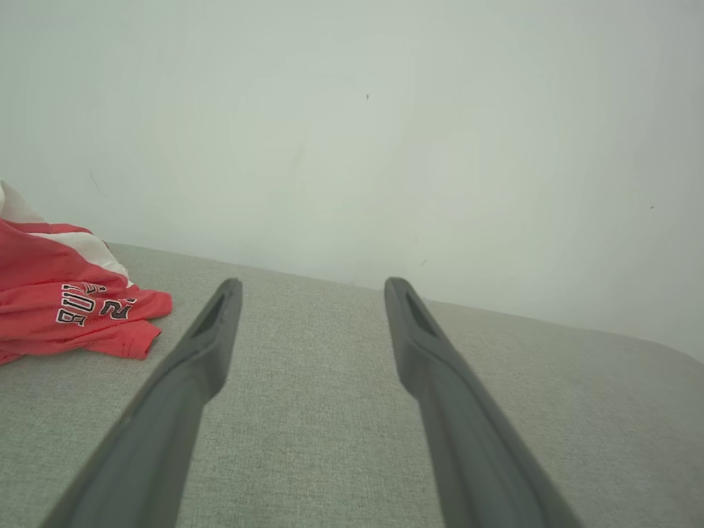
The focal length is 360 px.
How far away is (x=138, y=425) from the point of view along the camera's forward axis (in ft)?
0.18

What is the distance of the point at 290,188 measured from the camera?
23.35 inches

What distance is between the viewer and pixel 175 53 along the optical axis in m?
0.50

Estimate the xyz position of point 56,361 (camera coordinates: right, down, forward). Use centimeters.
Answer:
(-22.3, 7.4, 23.8)

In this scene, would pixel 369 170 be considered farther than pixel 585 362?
Yes

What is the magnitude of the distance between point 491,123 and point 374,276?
31.7cm

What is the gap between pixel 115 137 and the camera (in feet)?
1.72

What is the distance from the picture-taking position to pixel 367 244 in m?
0.65

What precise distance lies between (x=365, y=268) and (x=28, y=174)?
0.59 metres

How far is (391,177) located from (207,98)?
0.31 m

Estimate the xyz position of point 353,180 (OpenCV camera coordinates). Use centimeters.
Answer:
(0.1, -13.9, 60.4)

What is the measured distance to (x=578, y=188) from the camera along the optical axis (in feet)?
2.20

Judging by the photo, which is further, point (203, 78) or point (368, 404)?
point (203, 78)

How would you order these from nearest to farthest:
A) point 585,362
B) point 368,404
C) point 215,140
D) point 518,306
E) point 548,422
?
point 368,404
point 548,422
point 585,362
point 215,140
point 518,306

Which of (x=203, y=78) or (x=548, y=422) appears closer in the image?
(x=548, y=422)

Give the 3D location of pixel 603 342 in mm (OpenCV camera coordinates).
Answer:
(377, 118, 565)

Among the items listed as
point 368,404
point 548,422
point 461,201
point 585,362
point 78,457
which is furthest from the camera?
point 461,201

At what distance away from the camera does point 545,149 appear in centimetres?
63.4

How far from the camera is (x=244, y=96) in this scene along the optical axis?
1.750 ft

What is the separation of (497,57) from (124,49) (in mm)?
554

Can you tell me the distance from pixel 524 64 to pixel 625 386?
0.47 m

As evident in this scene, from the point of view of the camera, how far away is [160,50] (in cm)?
49.3

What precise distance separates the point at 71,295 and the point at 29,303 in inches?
1.01
